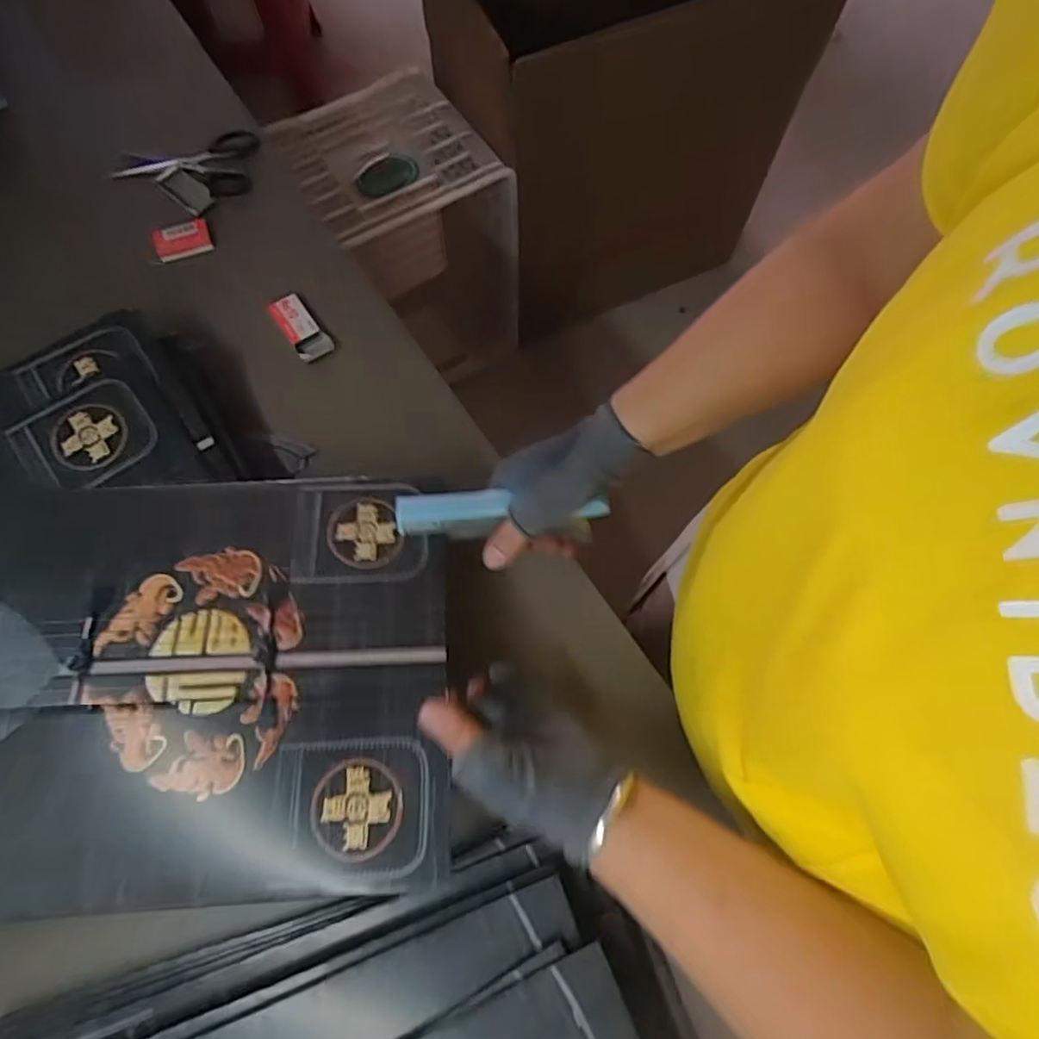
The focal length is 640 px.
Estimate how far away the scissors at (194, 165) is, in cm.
66.8
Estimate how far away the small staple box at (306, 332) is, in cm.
60.6
